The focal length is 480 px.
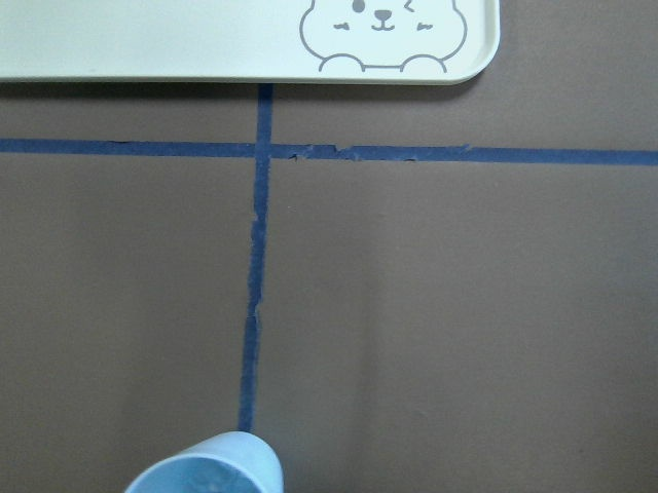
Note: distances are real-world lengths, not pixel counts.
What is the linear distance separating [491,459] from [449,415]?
1.42 inches

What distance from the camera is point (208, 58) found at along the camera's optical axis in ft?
1.062

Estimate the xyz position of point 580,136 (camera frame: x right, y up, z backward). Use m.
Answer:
(0.166, 0.072, -0.315)

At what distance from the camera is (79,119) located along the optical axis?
1.059ft

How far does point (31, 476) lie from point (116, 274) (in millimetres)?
134

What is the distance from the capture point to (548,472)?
0.288m

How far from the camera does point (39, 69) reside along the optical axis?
0.325 metres

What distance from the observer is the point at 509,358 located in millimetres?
298

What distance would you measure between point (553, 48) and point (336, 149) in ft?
0.538

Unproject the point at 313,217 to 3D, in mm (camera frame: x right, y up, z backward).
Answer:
(-11, 18, -311)

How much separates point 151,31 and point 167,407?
25.2 centimetres

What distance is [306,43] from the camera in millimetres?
324

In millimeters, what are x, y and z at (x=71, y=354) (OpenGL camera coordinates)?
(-165, -70, -303)

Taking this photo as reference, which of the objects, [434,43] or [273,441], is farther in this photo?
[434,43]

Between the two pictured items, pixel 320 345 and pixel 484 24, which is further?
pixel 484 24

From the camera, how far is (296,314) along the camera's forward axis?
0.303 metres

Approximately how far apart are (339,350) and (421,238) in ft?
0.291

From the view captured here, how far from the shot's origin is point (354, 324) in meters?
0.302

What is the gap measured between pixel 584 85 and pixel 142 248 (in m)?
0.314

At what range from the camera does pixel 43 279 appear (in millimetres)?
309
